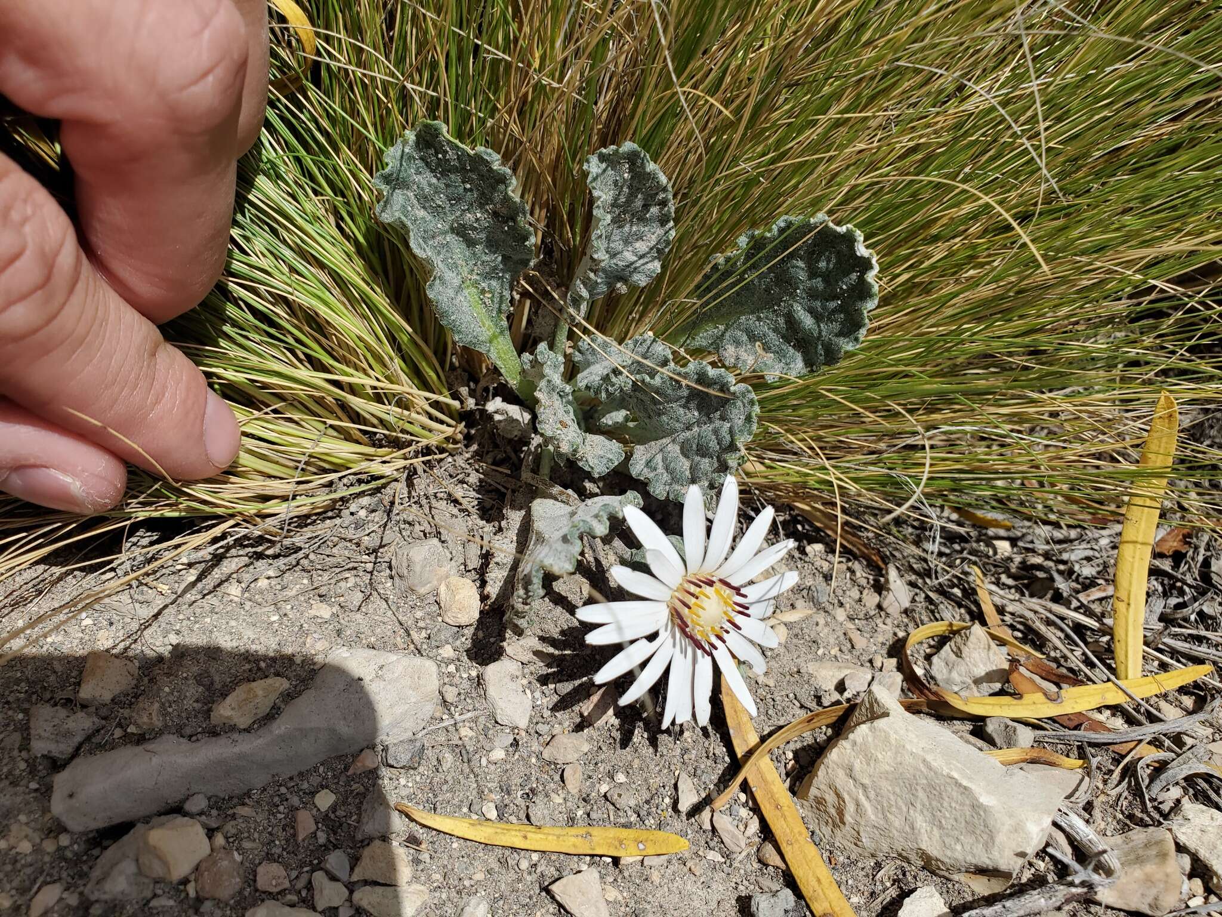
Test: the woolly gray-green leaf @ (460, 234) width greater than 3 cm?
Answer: Nope
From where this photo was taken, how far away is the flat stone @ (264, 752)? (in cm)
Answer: 15.2 cm
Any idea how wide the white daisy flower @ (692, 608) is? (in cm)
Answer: 3.8 cm
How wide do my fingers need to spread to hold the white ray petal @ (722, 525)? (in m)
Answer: 0.003 m
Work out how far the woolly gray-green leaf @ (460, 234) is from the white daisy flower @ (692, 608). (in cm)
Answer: 7.2 cm
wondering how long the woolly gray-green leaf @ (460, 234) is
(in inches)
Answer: 1.8 in
